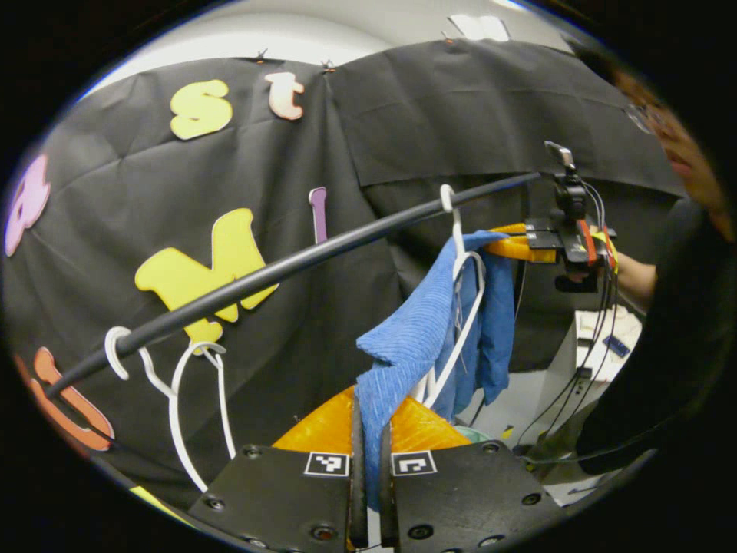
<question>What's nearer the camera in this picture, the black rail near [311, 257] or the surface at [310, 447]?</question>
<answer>The surface at [310, 447]</answer>
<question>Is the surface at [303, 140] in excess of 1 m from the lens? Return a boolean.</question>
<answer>False</answer>
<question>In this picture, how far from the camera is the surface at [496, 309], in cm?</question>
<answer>37.6 cm</answer>
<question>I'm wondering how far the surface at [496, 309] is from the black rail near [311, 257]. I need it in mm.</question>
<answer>336 mm</answer>
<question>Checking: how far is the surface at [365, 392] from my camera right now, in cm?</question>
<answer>11.6 cm</answer>
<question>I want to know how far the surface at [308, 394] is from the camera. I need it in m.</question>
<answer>0.783 m</answer>
